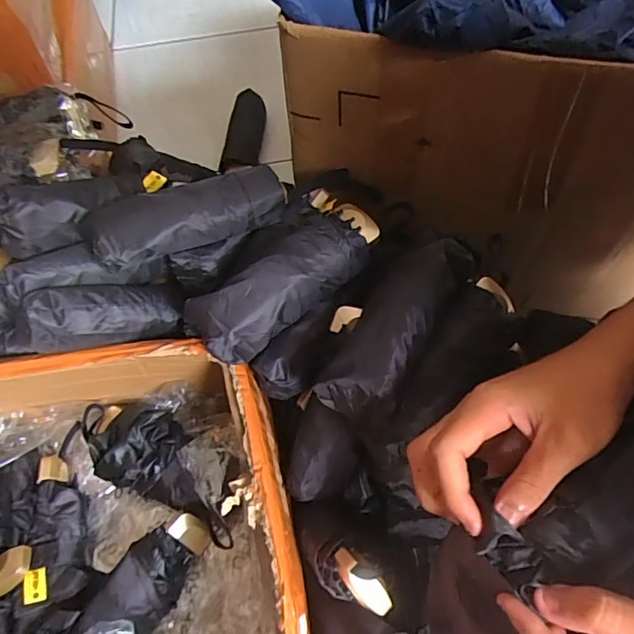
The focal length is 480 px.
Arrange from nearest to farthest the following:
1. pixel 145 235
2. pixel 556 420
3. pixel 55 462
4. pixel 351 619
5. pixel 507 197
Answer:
pixel 556 420
pixel 351 619
pixel 145 235
pixel 507 197
pixel 55 462

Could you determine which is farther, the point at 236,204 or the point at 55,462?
the point at 55,462

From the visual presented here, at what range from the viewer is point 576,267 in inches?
19.81

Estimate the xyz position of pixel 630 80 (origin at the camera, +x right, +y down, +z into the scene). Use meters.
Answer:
(0.214, -0.162, 0.331)

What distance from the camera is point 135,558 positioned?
443mm

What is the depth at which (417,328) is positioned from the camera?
0.350 meters

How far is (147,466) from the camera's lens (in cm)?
47.6

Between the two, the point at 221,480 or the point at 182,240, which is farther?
the point at 221,480

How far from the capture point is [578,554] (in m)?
0.238

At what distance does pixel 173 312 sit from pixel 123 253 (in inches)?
2.89

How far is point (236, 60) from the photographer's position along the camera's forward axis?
93.6 centimetres

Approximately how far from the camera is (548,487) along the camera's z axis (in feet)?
0.820

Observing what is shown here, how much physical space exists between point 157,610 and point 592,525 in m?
0.372

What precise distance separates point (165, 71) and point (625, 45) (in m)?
0.773

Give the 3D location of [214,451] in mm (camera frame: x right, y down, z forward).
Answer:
(-103, 134, 484)

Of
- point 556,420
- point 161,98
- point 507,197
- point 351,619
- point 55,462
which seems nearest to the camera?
point 556,420

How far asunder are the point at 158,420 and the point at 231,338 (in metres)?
0.183

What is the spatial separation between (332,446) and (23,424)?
35.6cm

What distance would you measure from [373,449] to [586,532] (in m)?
0.155

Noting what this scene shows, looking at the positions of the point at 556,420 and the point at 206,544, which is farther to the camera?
the point at 206,544

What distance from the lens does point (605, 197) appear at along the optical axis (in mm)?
419

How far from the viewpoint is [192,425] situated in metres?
0.540

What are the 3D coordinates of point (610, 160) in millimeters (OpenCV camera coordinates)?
(235, -125, 388)
